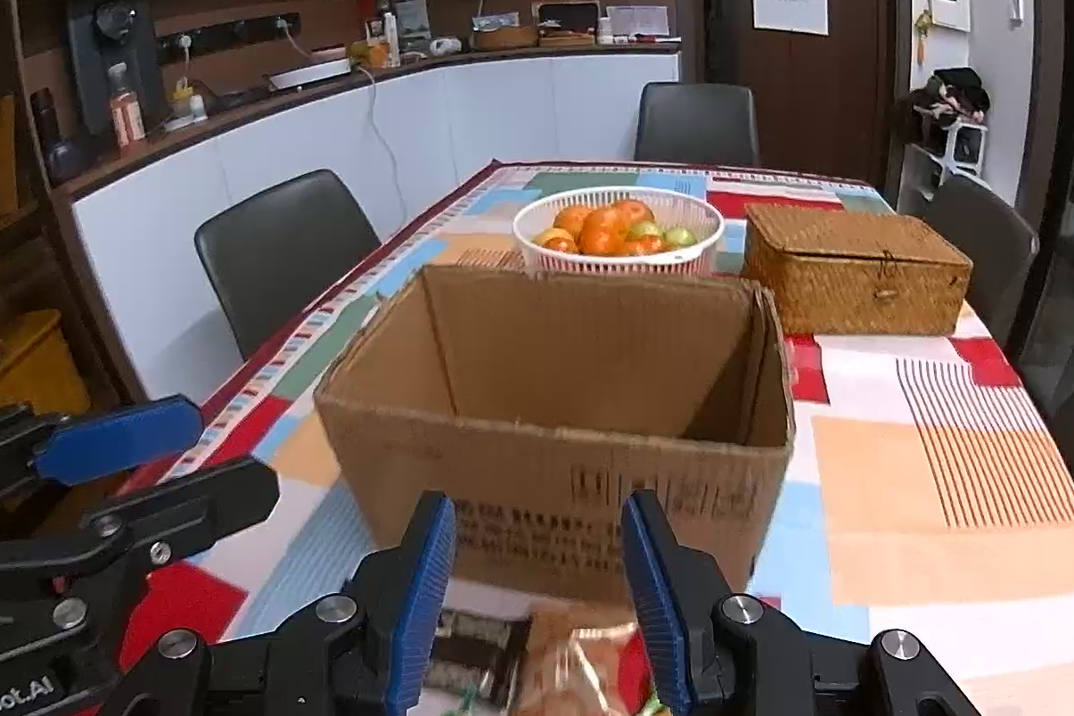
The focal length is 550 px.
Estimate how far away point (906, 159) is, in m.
1.78
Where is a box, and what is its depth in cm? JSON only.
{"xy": [541, 397], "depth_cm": 40.4}
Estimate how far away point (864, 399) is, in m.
0.43
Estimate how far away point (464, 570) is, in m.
0.32
